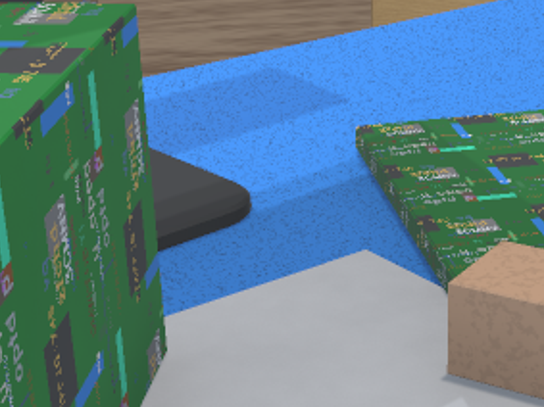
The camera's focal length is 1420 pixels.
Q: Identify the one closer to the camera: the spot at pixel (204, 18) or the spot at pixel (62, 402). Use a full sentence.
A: In the depth comparison of the spot at pixel (204, 18) and the spot at pixel (62, 402), the closer one is the spot at pixel (62, 402).
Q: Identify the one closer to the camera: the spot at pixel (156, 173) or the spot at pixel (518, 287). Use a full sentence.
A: In the depth comparison of the spot at pixel (156, 173) and the spot at pixel (518, 287), the closer one is the spot at pixel (518, 287).
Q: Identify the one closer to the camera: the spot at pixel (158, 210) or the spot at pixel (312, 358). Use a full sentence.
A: In the depth comparison of the spot at pixel (158, 210) and the spot at pixel (312, 358), the closer one is the spot at pixel (312, 358).
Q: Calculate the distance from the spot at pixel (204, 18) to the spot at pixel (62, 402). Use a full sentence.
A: Going straight from the spot at pixel (204, 18) to the spot at pixel (62, 402) covers 1.439 m.
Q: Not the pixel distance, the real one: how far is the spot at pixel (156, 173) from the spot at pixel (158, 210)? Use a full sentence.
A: A straight line from the spot at pixel (156, 173) to the spot at pixel (158, 210) would be 0.050 m long.
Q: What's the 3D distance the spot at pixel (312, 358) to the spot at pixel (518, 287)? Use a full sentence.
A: The spot at pixel (312, 358) and the spot at pixel (518, 287) are 0.090 m apart.
